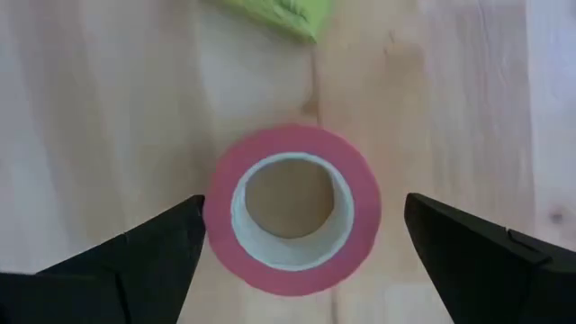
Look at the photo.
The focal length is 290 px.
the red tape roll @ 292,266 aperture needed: 2.4 inches
